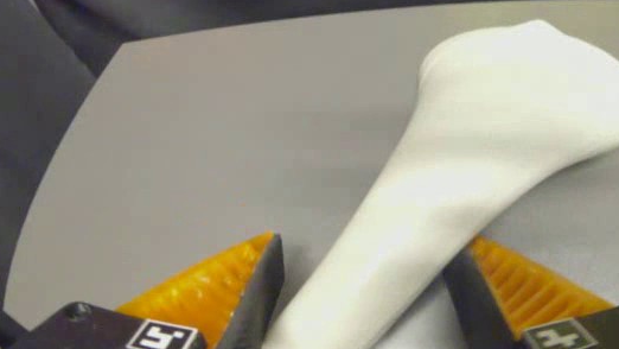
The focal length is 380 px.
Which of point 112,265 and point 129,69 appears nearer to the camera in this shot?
point 112,265

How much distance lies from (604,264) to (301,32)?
0.707 feet

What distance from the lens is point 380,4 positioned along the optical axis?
1.763 feet

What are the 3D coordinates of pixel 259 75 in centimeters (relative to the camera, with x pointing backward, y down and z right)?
(-21.0, -6.3, -3.0)

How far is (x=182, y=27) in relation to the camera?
624 millimetres

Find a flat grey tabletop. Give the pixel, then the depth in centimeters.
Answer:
[170, 154], 20.3 centimeters

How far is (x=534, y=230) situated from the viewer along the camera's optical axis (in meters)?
0.129

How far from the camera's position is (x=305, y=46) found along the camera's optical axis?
211 millimetres

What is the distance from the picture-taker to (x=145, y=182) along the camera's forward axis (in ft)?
0.656

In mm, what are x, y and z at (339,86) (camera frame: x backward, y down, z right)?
(-188, -51, 15)

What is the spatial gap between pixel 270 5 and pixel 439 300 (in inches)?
22.81

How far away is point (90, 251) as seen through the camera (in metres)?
0.189

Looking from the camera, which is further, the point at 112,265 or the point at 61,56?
the point at 61,56

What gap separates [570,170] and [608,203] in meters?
0.025

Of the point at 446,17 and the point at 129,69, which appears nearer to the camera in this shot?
the point at 446,17

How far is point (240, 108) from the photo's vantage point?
202 mm

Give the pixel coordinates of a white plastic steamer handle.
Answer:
(455, 179)

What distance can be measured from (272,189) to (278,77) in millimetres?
75

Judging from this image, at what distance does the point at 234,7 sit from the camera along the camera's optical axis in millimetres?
576
